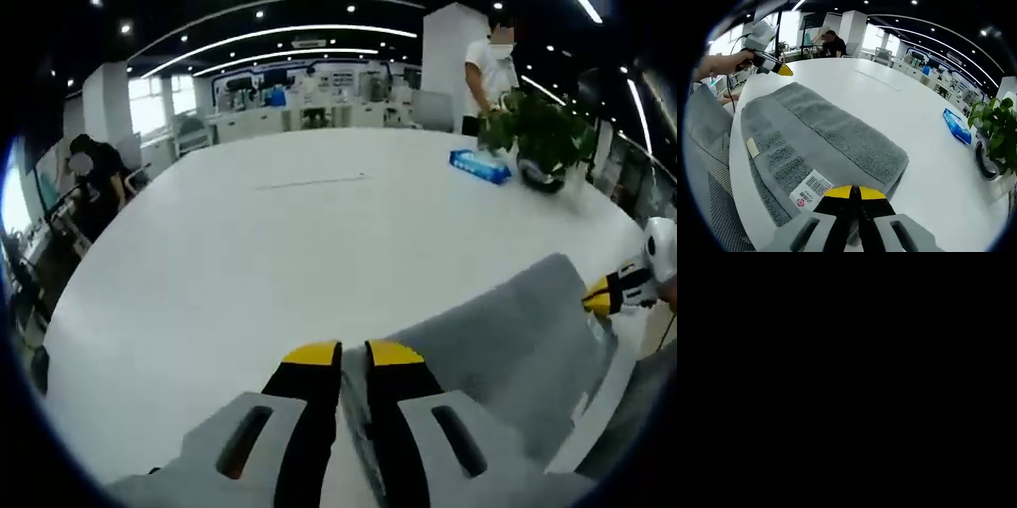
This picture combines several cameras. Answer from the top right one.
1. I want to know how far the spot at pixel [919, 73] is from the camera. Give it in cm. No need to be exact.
Approximately 196 centimeters.
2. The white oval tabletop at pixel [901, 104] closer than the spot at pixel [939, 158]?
No.
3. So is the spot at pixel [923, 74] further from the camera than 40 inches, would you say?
Yes.
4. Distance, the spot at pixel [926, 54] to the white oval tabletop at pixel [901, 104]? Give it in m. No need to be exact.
Approximately 6.71 meters.
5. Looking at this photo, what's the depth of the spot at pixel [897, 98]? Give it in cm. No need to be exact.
Approximately 35 centimeters.
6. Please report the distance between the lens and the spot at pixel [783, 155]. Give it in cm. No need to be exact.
Approximately 12 centimeters.
